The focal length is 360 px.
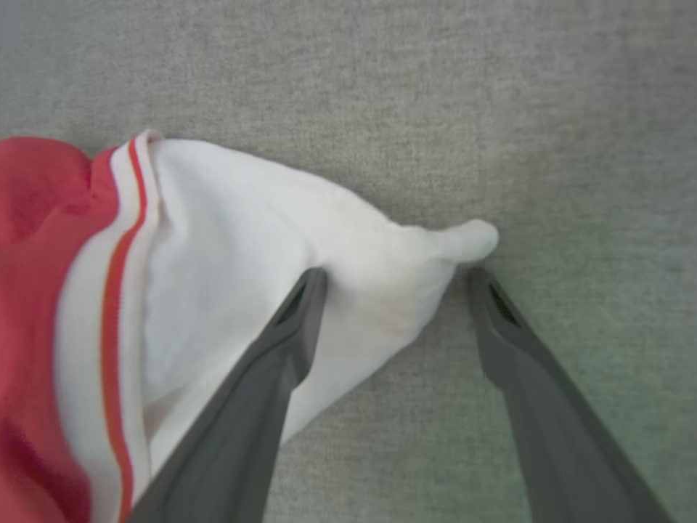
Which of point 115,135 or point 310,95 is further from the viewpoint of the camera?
point 115,135

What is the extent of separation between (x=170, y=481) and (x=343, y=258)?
0.059 m

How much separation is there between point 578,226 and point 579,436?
4.9 cm

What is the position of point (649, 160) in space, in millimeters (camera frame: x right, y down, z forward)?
(71, -24, 75)

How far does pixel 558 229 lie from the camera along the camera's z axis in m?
0.082

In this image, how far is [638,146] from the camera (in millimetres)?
76

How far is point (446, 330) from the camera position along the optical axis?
0.092 m

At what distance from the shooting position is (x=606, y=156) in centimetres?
7.8

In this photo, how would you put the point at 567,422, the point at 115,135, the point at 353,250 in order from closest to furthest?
the point at 567,422, the point at 353,250, the point at 115,135

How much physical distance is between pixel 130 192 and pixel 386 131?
76 mm

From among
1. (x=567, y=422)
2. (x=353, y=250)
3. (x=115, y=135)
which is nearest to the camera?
(x=567, y=422)

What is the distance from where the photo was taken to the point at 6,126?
0.503 ft

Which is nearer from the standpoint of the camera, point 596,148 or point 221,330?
point 596,148

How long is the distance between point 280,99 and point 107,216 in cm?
6.0

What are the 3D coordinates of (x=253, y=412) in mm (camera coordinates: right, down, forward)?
(-17, 28, 67)

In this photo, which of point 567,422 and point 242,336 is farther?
point 242,336

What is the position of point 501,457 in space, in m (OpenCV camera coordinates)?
(0.040, 0.052, 0.090)

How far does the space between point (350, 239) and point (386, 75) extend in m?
0.046

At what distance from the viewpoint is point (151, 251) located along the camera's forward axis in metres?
0.104

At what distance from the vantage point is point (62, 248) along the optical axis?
0.096 meters

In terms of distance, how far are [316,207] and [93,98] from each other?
10.1cm

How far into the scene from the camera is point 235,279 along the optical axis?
107 millimetres

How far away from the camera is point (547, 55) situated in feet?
0.269
